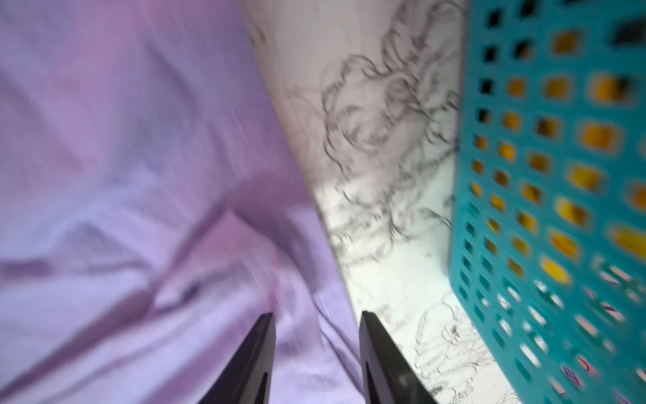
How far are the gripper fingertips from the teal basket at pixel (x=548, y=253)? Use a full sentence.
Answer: The Euclidean distance from the gripper fingertips to the teal basket at pixel (x=548, y=253) is 87 millimetres.
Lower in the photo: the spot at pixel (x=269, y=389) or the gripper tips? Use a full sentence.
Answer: In the photo, the spot at pixel (x=269, y=389) appears lower than the gripper tips.
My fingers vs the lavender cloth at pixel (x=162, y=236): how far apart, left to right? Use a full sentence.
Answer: The left/right displacement of the lavender cloth at pixel (x=162, y=236) relative to the tool tip is 66 millimetres to the left.
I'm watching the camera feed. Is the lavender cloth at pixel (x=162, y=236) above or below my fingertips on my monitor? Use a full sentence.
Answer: In the photo, the lavender cloth at pixel (x=162, y=236) is above the fingertips.
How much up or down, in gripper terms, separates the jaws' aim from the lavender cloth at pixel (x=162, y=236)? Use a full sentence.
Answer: In the gripper frame, the vertical correction needed to align with the lavender cloth at pixel (x=162, y=236) is 32 millimetres up.
